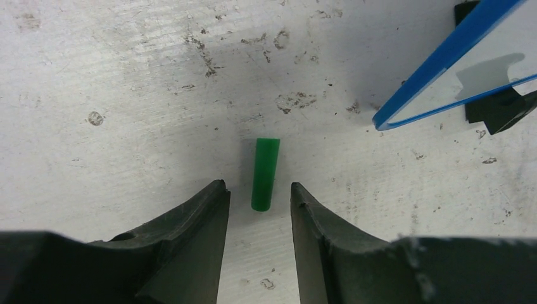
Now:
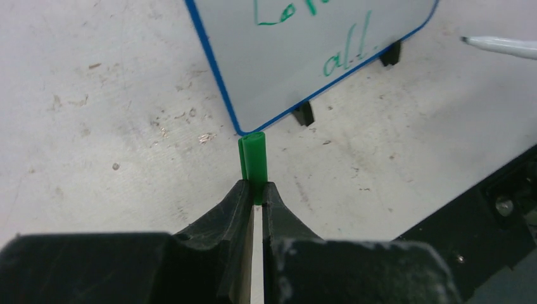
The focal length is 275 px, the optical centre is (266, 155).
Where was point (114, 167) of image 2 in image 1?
[92, 120]
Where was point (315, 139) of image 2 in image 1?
[476, 150]
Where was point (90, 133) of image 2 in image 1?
[39, 26]
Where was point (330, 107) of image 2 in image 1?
hidden
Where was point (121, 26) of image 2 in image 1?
out of view
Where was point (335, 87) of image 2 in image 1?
out of view
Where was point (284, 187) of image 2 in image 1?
[391, 219]
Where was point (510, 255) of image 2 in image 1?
out of view
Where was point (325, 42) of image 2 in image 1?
out of view
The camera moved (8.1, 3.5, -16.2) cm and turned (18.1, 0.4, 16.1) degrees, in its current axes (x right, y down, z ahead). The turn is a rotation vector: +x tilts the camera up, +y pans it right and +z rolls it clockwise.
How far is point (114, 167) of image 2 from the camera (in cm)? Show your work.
In image 1: (92, 120)
Lens distortion: small
With the camera's turn undone = (92, 120) rotated by (-18.1, -0.4, -16.1) degrees = (92, 259)
Parallax in y = 259 − 167 = 92 px
Pixels from centre = 259 − 155 = 104 px
Depth = (focal length × move down − pixels from centre × move ahead) ÷ parallax = (275 × 3.5 − 104 × (-16.2)) ÷ 92 = (962.5 − (-1684.8)) ÷ 92 = 2647.3 ÷ 92 = 28.8 cm
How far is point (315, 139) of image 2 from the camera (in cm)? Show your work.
In image 1: (476, 150)
Lens distortion: small
With the camera's turn undone = (476, 150) rotated by (-18.1, -0.4, -16.1) degrees = (478, 178)
Parallax in x = 478 − 315 = 163 px
Pixels from centre = 478 − 266 = 212 px
Depth = (focal length × move right − pixels from centre × move ahead) ÷ parallax = (275 × 8.1 − 212 × (-16.2)) ÷ 163 = (2227.5 − (-3434.4)) ÷ 163 = 5661.9 ÷ 163 = 34.7 cm
